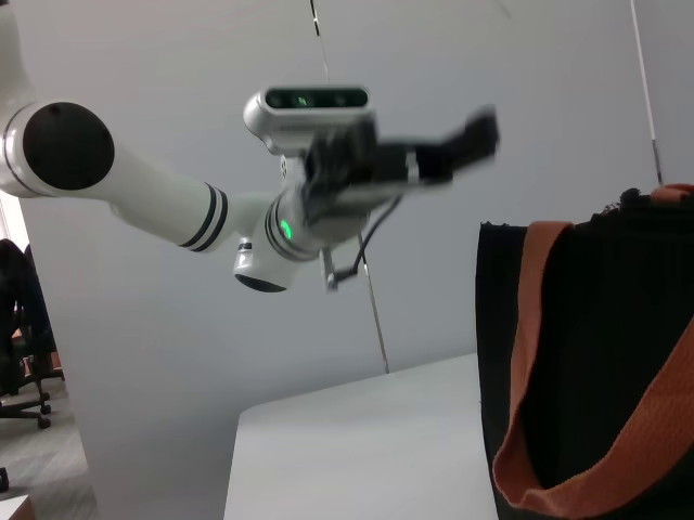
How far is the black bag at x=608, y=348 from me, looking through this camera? 30.9 centimeters.
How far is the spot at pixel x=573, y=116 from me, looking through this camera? 85.9 centimeters.
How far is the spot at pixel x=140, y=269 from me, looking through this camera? 81.8 centimeters.
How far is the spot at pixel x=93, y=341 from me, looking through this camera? 81.9 centimeters.
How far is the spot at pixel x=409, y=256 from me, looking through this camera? 85.7 centimeters.
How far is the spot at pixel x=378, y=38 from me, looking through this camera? 82.7 centimeters.
